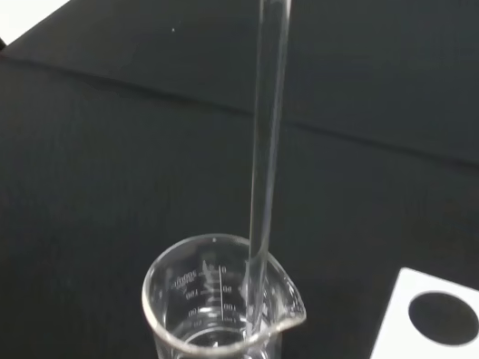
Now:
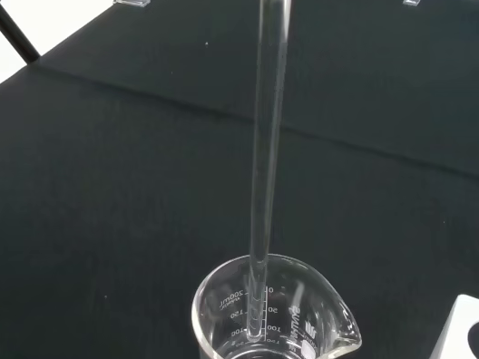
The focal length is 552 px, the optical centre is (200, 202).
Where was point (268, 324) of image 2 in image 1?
[224, 303]
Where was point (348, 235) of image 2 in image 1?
[308, 216]
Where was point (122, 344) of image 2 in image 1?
[85, 329]
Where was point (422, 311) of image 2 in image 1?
[377, 287]
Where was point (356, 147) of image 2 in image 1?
[318, 130]
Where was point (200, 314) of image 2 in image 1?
[151, 295]
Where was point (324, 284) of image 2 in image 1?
[271, 261]
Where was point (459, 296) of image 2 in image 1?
[402, 271]
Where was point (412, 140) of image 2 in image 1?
[372, 122]
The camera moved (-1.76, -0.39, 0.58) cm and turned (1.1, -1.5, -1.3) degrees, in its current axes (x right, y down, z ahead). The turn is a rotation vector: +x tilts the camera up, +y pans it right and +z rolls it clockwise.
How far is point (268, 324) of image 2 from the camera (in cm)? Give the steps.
In image 1: (224, 303)
Lens distortion: small
Without the rotation = (224, 303) rotated by (-1.1, 1.5, 1.3) degrees = (236, 315)
Parallax in x = 236 - 268 = -32 px
Pixels from centre = 236 - 200 = 36 px
Depth = (focal length * move right - pixels from centre * move ahead) / parallax = (552 * (-1.76) - 36 * 0.58) / (-32) = (-971.52 - 20.88) / (-32) = -992.4 / (-32) = 31.0 cm
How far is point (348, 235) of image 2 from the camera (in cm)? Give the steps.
In image 1: (308, 216)
Lens distortion: small
Without the rotation = (308, 216) rotated by (-1.1, 1.5, 1.3) degrees = (323, 229)
Parallax in x = 323 - 348 = -25 px
Pixels from centre = 323 - 200 = 123 px
Depth = (focal length * move right - pixels from centre * move ahead) / parallax = (552 * (-1.76) - 123 * 0.58) / (-25) = (-971.52 - 71.34) / (-25) = -1042.86 / (-25) = 41.7 cm
